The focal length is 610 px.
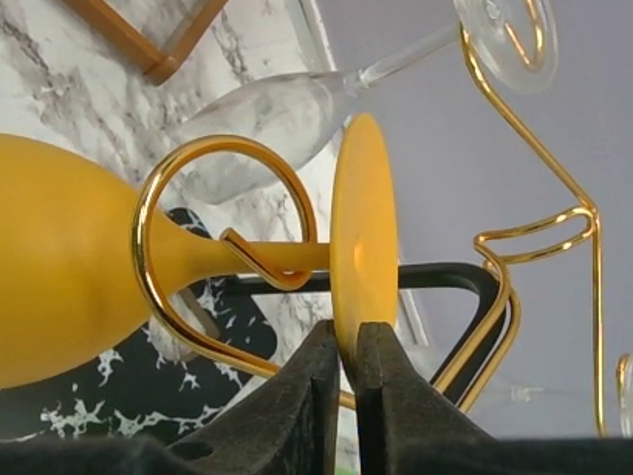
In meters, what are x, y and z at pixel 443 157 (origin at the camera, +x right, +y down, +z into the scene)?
(0.118, -0.075, 0.560)

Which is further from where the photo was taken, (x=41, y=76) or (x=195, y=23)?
(x=195, y=23)

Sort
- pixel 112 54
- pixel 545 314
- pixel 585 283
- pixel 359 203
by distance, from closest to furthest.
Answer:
pixel 359 203 → pixel 112 54 → pixel 585 283 → pixel 545 314

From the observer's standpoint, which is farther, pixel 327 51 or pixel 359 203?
pixel 327 51

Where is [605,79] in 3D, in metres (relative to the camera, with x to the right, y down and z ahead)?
(0.215, -0.118, 0.435)

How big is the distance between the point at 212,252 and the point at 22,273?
4.6 cm

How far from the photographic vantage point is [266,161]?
0.166 meters

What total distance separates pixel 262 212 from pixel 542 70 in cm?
31.6

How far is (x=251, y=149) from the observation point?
0.162 m

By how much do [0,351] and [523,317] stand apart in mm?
486

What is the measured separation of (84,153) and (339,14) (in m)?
0.278

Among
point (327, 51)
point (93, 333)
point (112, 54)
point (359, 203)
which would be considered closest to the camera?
point (359, 203)

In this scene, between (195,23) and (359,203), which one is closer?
(359,203)

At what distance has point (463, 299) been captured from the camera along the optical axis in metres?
0.606

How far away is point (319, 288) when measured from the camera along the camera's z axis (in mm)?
390

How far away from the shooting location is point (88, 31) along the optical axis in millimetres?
444

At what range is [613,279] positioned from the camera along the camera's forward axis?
0.485 meters

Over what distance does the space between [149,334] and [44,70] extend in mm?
188

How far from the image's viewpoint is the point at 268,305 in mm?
514

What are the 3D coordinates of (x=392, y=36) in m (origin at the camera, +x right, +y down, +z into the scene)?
(0.069, -0.182, 0.550)

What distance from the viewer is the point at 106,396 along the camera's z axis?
40.3cm

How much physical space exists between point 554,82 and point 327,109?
0.812 ft

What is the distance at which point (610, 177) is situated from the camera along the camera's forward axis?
1.499ft
